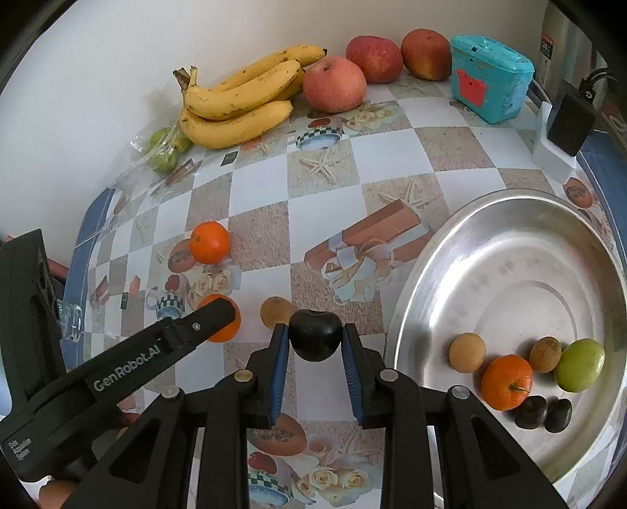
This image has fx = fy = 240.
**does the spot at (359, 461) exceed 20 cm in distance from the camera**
no

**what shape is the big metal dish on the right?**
round

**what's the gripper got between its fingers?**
a dark, roundish fruit

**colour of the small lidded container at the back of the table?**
turquoise blue

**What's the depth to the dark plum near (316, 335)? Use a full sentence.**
The dark plum near (316, 335) sits 11.4 cm from the camera.

